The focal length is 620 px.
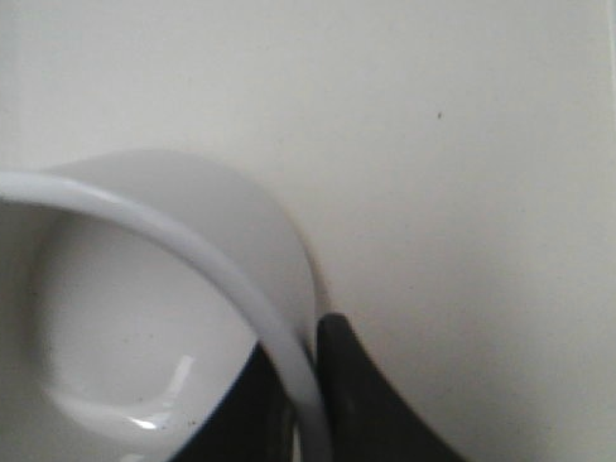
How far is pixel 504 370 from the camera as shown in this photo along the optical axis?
0.671 ft

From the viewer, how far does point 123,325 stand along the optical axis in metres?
0.18

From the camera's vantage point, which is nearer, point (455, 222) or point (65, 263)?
point (65, 263)

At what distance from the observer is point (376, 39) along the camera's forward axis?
0.20 meters

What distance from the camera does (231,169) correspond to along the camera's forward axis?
0.627 feet

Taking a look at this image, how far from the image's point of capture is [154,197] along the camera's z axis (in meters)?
0.15

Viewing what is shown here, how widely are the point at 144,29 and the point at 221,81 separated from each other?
0.03 m

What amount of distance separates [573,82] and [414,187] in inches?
2.57

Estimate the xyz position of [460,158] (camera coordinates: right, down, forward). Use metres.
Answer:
(0.049, -0.024, 0.202)

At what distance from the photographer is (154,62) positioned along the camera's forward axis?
0.613 ft

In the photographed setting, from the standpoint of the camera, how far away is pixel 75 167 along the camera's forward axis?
18.0 centimetres

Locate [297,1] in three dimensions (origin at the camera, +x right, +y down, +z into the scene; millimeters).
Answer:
(-3, -72, 194)

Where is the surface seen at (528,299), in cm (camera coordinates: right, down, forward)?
(7.2, 2.2, 20.6)

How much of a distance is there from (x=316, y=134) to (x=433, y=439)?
0.13 metres

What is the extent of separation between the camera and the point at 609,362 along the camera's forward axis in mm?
210

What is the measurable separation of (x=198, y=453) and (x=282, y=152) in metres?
0.13

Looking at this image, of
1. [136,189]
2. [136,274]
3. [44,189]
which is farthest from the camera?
[136,274]

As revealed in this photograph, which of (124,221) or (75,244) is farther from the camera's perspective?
(75,244)

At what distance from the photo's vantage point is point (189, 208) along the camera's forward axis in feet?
0.52

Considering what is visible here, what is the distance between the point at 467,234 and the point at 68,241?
0.402 ft

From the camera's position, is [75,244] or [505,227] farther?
[505,227]

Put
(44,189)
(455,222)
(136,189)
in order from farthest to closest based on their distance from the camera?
(455,222)
(136,189)
(44,189)

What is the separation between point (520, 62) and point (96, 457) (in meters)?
0.17
